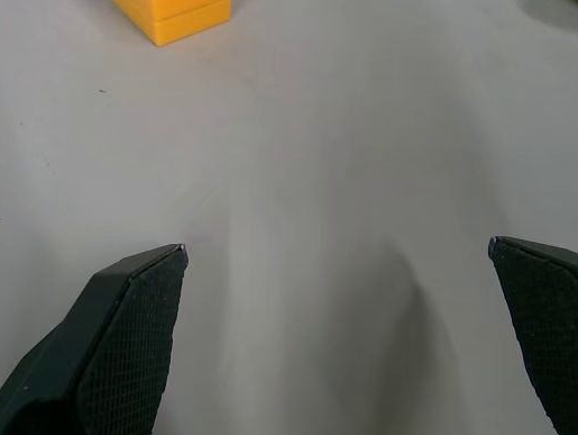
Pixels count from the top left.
As far as I can tell, the spot at <498, 184> is 14.5 centimeters from the camera.
Looking at the spot at <552, 324> and the spot at <182, 5>, what sits nearer the lens is the spot at <552, 324>.
The spot at <512, 186> is at a depth of 14.5 centimeters.
The depth at the spot at <202, 139> is 14.0 centimeters.
The spot at <552, 324> lies at a distance from the spot at <92, 327> of about 7.5 centimeters.
Of the two, the spot at <342, 352> and the spot at <92, 327>, the one nearest the camera is the spot at <92, 327>.
